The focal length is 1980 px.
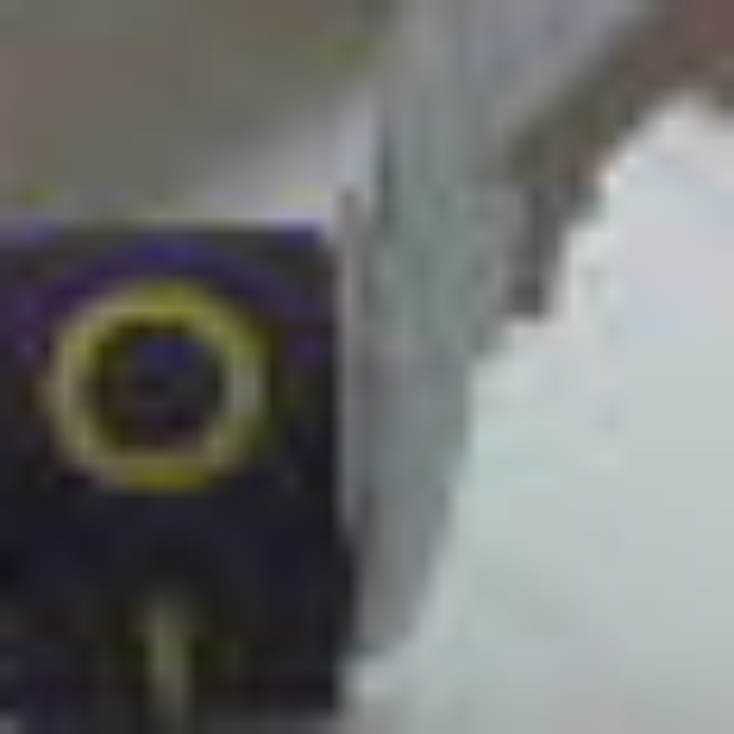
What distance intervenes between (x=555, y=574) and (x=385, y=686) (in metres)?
0.029

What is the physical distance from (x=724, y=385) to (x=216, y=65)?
0.318 ft

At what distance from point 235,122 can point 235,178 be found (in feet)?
0.040

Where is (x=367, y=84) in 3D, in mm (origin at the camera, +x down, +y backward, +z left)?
(-44, -319, 0)

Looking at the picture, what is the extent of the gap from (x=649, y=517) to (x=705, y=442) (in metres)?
0.016

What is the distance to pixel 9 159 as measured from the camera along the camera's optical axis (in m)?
0.304

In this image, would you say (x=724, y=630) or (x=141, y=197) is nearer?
(x=724, y=630)

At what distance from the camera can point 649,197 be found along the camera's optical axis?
30.5 centimetres

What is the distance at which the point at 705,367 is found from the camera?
11.19 inches

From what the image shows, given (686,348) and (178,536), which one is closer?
(178,536)

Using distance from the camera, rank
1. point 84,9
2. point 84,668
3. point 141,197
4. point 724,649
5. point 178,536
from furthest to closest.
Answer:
point 84,9 > point 141,197 > point 724,649 > point 84,668 > point 178,536

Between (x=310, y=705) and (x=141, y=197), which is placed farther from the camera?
(x=141, y=197)

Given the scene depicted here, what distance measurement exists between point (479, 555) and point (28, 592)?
72 mm

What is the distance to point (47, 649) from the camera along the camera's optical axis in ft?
0.740

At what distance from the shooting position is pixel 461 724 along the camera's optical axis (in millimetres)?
245

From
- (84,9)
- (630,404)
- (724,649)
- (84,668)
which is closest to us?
(84,668)

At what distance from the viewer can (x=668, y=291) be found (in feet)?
0.962

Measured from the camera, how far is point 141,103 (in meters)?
0.313

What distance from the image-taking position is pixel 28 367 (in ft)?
0.709

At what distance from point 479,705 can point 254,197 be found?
9.3cm

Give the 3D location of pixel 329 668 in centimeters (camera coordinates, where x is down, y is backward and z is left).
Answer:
(3.6, -23.4, 0.4)

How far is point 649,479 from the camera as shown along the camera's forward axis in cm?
27.1

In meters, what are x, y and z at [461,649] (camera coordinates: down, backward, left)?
(0.036, -0.252, -0.012)
